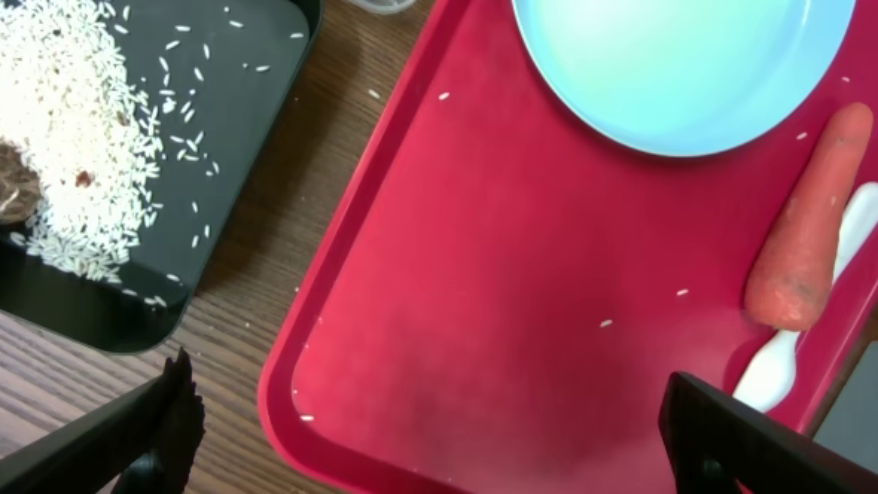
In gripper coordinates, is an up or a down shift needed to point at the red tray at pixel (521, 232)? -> down
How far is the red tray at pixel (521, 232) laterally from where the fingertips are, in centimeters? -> 4.9 cm to the right
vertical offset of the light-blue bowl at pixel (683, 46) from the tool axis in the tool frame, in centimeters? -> 4.6 cm up
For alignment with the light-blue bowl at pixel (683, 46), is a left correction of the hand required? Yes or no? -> no
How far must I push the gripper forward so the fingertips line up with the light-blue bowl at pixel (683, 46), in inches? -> 8.0 in
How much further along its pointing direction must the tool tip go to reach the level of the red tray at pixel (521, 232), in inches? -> 6.4 in
